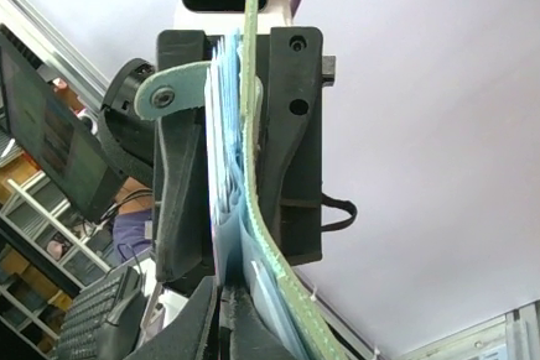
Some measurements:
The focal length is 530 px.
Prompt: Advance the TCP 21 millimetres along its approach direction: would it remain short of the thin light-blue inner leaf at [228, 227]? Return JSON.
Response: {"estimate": false}

